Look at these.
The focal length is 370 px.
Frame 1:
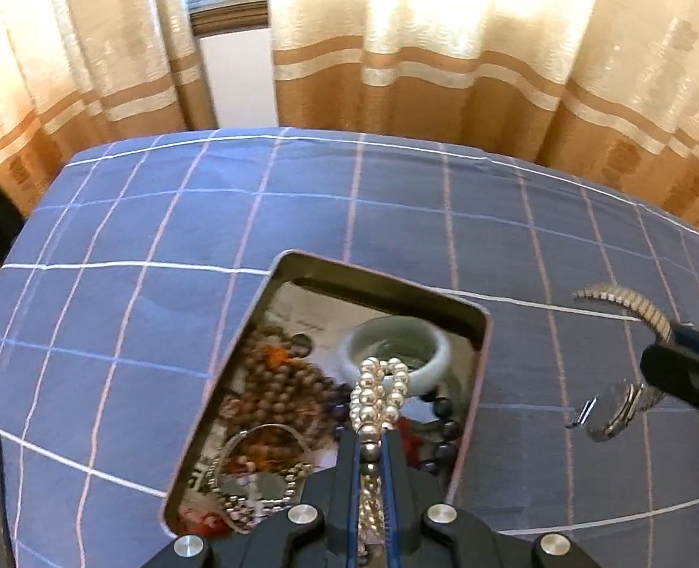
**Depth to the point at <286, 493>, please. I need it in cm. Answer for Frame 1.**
19.6

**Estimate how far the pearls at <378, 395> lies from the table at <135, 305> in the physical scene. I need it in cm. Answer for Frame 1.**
25.2

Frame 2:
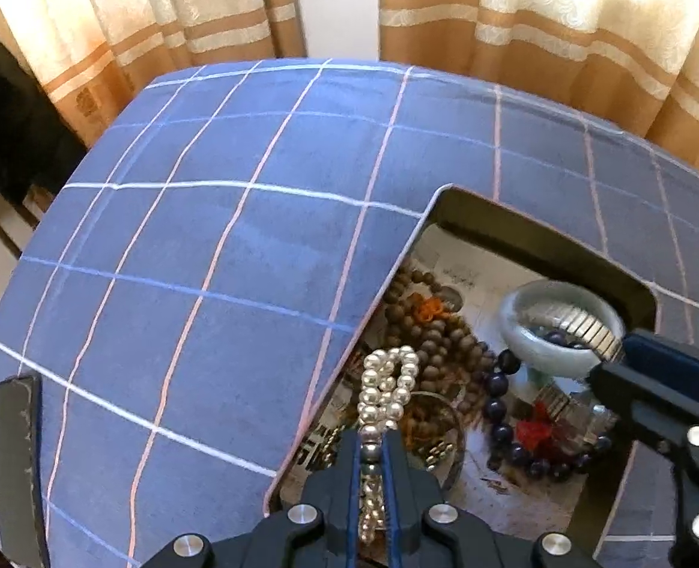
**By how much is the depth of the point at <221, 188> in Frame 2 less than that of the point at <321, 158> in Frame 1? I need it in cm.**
10.0

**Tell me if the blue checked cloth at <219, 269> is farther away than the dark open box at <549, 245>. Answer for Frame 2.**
yes

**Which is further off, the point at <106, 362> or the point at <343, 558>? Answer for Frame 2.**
point at <106, 362>

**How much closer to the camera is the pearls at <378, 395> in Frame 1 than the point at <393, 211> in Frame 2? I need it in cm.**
12.9

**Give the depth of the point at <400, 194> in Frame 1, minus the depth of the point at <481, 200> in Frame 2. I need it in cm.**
15.3

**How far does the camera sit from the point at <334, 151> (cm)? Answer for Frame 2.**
28.4

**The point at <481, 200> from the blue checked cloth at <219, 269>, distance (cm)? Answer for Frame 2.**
17.1

